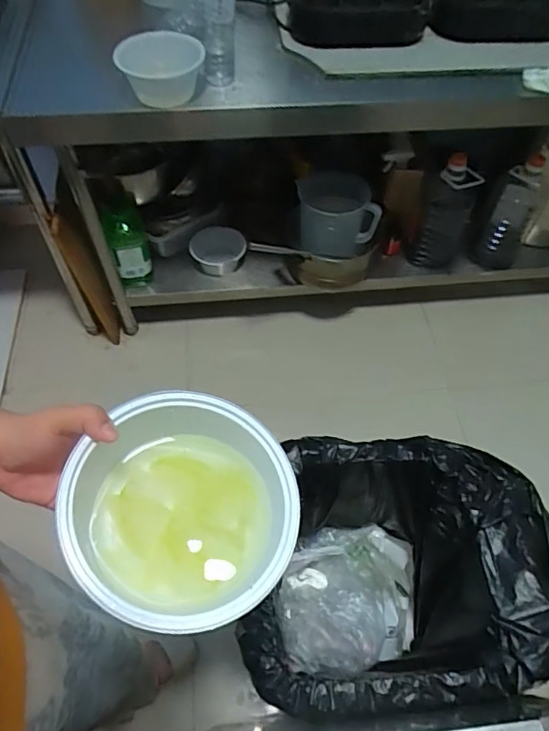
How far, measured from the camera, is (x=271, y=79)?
1091 millimetres

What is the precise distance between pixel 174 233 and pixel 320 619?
1.119 meters

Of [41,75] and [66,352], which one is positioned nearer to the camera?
[41,75]

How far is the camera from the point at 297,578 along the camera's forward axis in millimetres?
989

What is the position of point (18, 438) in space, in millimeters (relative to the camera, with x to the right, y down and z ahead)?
(-197, 56, 398)

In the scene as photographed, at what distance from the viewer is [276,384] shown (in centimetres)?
174.0

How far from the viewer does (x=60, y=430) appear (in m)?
0.398

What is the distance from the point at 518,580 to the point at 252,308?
3.616 ft

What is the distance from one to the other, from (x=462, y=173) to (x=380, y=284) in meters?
0.371

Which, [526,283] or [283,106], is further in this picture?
[526,283]

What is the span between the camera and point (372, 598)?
3.018 feet

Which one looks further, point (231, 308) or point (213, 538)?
point (231, 308)

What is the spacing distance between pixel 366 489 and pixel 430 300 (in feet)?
3.095

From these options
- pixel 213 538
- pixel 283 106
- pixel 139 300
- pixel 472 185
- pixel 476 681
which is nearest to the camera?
pixel 213 538

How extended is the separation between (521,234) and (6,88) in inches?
55.21

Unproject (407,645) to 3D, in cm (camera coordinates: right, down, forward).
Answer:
(27.9, 58.6, 108.2)

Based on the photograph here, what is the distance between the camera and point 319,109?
40.16 inches

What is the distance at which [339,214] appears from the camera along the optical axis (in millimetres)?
1395

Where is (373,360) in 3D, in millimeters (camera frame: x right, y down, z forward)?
(331, -18, 1729)

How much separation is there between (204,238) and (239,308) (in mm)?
249

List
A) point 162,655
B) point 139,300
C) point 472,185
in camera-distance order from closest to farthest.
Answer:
point 162,655, point 472,185, point 139,300

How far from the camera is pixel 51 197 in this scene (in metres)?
1.269

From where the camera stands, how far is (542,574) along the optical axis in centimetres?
78.9
